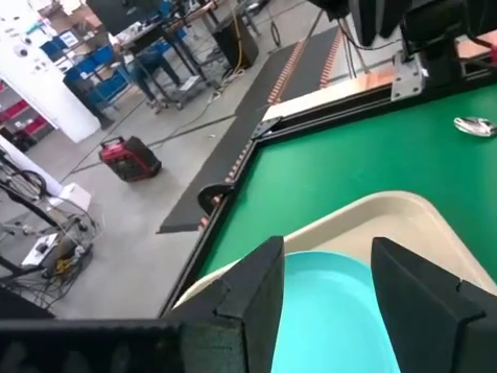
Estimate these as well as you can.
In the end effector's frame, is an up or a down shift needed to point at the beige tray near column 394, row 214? Down
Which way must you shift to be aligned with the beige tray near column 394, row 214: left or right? Right
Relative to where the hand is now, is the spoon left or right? Right
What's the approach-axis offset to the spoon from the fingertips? 33.5 centimeters
